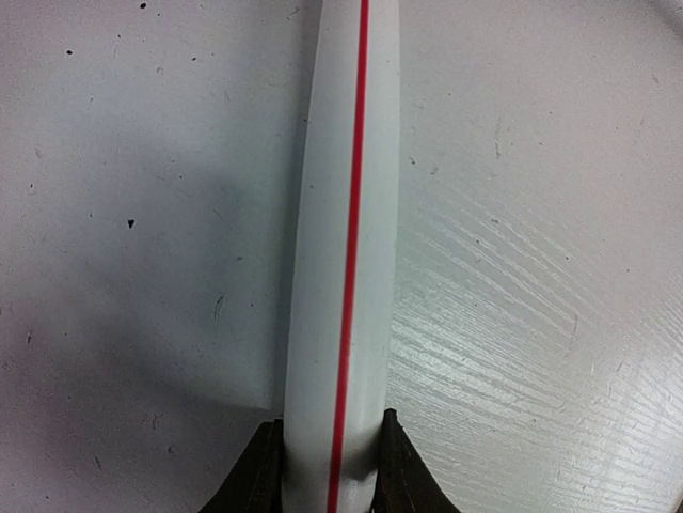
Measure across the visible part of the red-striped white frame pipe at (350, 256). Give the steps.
Real size ~ 2.7 cm
Edges: (297, 253), (393, 260)
Size in pixels = sqrt((393 - 297)**2 + (260 - 253)**2) = 96 px
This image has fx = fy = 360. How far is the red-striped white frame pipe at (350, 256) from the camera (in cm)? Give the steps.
Depth = focal length * real size / size in pixels = 360 * 2.7 / 96 = 10.1 cm
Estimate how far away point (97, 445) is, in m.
0.090
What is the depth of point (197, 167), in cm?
10.4
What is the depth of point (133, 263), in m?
0.099
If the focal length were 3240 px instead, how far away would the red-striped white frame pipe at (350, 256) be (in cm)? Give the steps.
Depth = focal length * real size / size in pixels = 3240 * 2.7 / 96 = 91.1 cm
